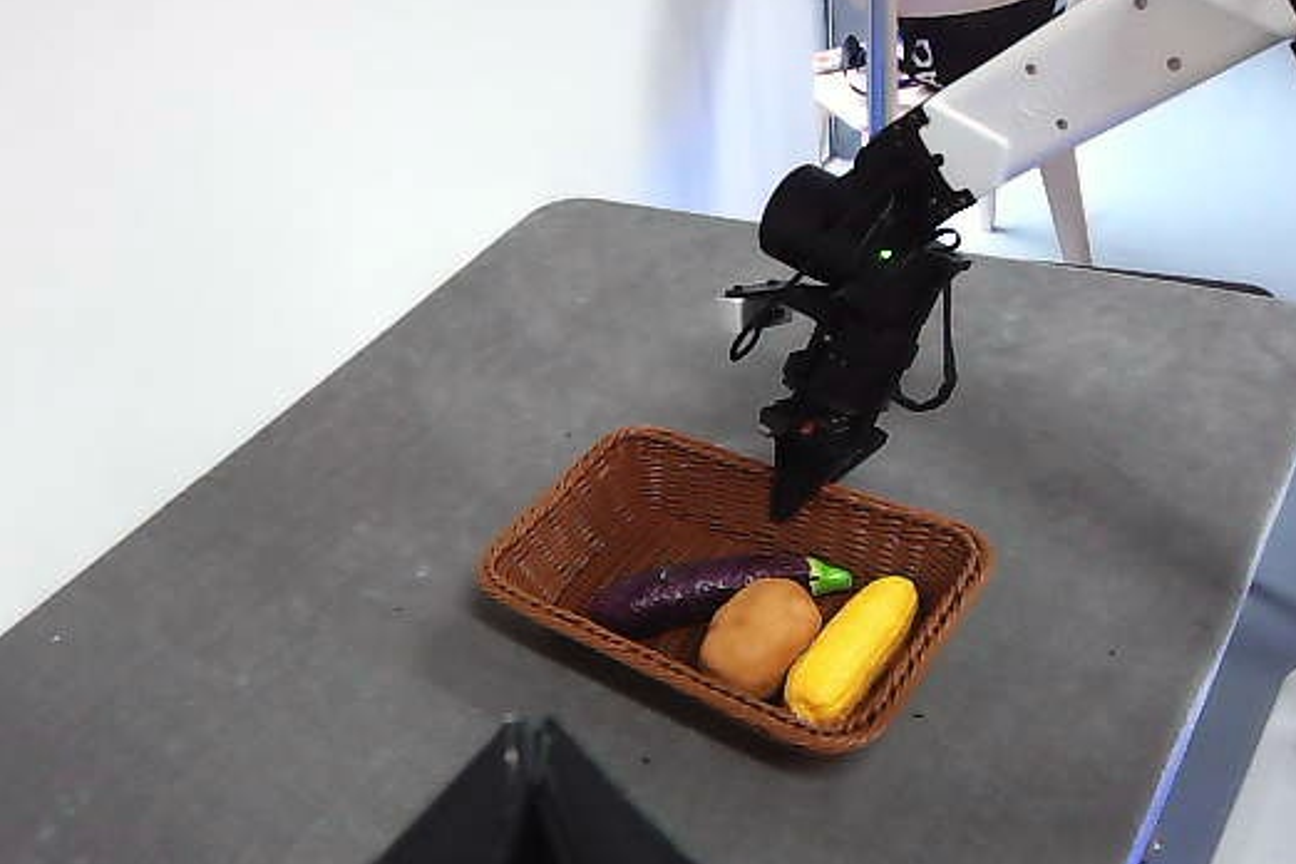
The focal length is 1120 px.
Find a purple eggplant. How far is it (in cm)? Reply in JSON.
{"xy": [691, 592], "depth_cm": 72.5}
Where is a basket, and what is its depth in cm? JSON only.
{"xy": [549, 604], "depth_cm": 74.6}
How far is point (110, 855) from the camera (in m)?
0.719
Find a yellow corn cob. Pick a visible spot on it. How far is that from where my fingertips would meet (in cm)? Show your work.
Where the fingertips would meet: pixel (529, 755), depth ≈ 13.3 cm
Yellow corn cob: pixel (852, 651), depth ≈ 65.1 cm
Forward = object depth - fingertip depth = 65.1 - 13.3 = 51.8 cm
Right of the fingertips ≈ 18.6 cm
Down from the fingertips ≈ 4.5 cm
Total distance = √(forward² + right² + down²) = √(51.8² + 18.6² + 4.5²) = 55.2 cm
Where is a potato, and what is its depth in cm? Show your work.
Location: (760, 639)
Edges: (724, 683), (796, 582)
Size in the image = √((796 - 724)² + (683 - 582)²) = 124 px
True size ≈ 8.0 cm
Depth = focal length × true size / size in the image = 1120 × 8.0 / 124 = 72.3 cm
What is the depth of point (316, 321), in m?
1.047
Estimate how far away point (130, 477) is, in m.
0.943
